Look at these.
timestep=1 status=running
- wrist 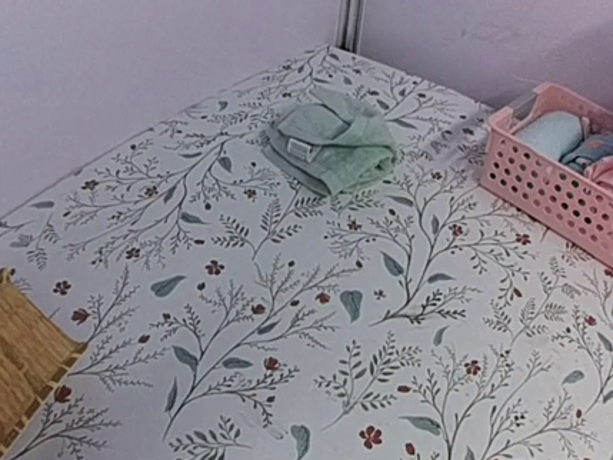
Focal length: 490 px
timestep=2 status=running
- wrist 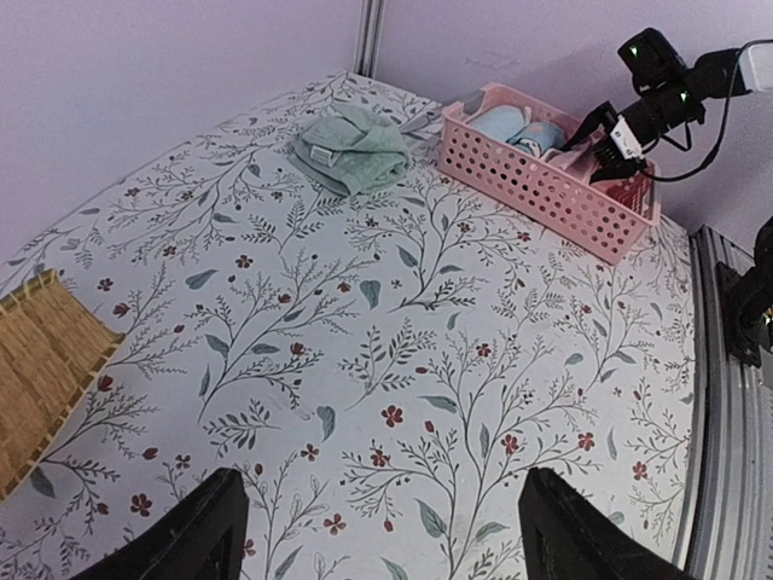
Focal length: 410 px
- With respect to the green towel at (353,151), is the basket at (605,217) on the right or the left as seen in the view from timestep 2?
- Right.
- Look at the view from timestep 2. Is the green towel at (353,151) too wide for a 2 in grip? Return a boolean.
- True
